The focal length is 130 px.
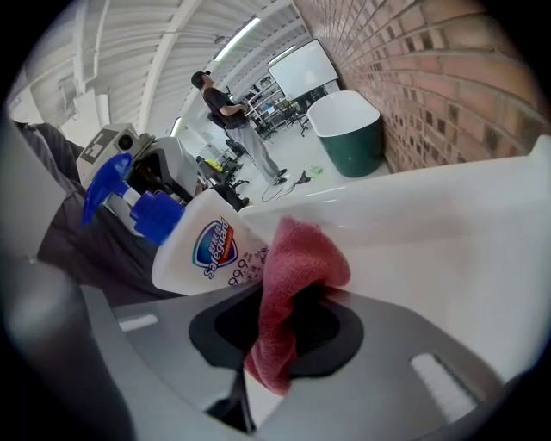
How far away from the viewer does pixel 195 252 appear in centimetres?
6.4

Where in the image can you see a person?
(225, 108)

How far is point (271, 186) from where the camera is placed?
207.1cm

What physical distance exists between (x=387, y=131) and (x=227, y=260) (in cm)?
127.9

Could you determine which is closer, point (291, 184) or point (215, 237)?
point (215, 237)

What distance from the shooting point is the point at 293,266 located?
79 mm

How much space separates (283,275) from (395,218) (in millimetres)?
118

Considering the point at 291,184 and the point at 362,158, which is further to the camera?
the point at 291,184

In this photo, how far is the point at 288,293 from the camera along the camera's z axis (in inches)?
2.96

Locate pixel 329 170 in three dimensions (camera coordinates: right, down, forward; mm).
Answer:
(649, -582, 1527)

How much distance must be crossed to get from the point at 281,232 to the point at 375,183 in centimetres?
11.0

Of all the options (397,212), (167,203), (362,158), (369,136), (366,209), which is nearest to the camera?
(167,203)

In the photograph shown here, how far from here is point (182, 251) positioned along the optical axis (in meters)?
0.07

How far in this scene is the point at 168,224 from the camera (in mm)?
65

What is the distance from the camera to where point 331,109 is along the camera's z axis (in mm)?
1292

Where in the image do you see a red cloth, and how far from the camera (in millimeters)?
[293,285], 75 millimeters

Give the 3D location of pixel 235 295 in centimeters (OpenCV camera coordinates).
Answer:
(-2.6, 4.8, 7.1)

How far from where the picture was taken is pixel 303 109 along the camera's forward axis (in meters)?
3.03

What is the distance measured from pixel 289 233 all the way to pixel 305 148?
2549 millimetres
